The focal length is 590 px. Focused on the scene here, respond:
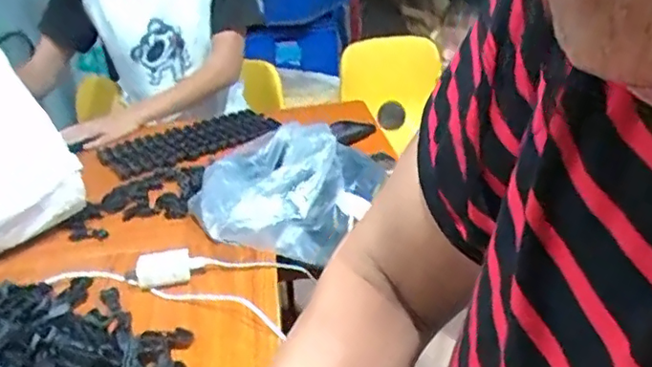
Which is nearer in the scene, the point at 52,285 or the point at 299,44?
the point at 52,285

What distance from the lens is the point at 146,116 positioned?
3.970ft

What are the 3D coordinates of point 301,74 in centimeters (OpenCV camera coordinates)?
(-10.9, -48.9, 261.7)

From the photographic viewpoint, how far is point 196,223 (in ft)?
2.488

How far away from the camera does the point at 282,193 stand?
632 mm

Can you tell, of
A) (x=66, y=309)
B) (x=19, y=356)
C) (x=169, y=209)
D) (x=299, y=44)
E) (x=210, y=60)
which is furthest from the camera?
(x=299, y=44)

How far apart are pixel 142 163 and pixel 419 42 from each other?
126.5 cm

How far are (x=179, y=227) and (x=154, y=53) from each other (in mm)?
656

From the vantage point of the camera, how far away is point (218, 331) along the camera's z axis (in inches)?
21.78

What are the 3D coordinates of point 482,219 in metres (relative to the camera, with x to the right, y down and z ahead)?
(0.072, 0.016, 0.268)

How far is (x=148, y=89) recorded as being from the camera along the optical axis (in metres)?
1.273

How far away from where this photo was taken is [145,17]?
1278mm

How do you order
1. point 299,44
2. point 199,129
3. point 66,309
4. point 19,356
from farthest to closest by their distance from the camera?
point 299,44 > point 199,129 > point 66,309 > point 19,356

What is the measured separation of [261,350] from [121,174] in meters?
0.504

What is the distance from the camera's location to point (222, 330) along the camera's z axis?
1.820ft

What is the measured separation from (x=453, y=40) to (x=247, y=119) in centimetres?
44.3

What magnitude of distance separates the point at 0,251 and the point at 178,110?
1.866 feet

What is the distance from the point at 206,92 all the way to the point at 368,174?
59.4 centimetres

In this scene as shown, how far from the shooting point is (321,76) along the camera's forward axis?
8.864 feet

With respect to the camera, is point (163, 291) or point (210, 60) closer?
point (163, 291)

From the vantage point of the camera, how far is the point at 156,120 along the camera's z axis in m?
1.195

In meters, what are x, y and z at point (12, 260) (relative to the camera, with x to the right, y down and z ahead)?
(-0.386, 0.095, 0.721)

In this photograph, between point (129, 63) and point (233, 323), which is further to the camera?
point (129, 63)
